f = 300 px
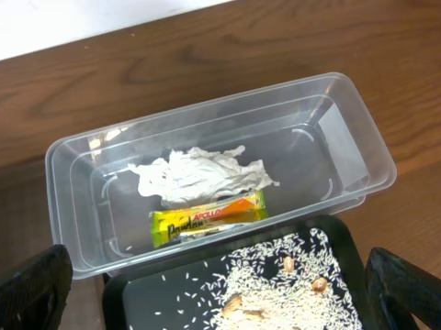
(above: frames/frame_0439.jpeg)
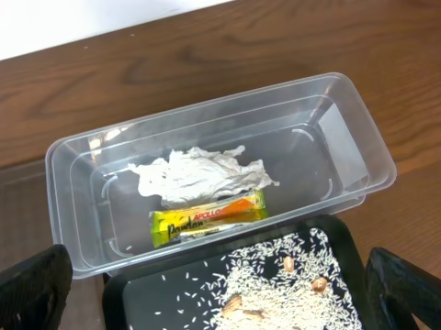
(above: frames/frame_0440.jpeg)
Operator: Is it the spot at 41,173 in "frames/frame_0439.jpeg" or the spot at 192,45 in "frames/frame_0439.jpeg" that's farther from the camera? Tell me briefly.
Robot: The spot at 192,45 in "frames/frame_0439.jpeg" is farther.
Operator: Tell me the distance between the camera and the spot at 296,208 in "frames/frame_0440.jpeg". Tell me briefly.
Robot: Roughly 375 millimeters.
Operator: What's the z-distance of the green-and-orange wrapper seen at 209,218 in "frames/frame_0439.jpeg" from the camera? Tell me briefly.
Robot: The depth is 343 millimeters.
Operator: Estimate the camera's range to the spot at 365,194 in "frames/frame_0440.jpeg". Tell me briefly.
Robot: About 289 millimeters.
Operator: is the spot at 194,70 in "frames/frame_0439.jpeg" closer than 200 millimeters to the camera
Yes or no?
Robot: no
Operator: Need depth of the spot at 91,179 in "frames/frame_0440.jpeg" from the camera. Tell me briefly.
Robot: Its depth is about 348 millimeters.
